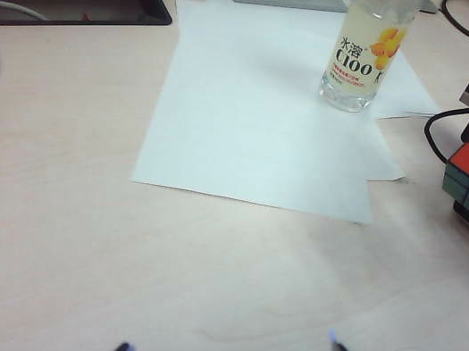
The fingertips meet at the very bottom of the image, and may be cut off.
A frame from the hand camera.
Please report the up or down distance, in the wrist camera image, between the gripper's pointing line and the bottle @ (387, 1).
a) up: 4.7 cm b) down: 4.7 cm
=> a) up: 4.7 cm
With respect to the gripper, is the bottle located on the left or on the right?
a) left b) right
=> b) right
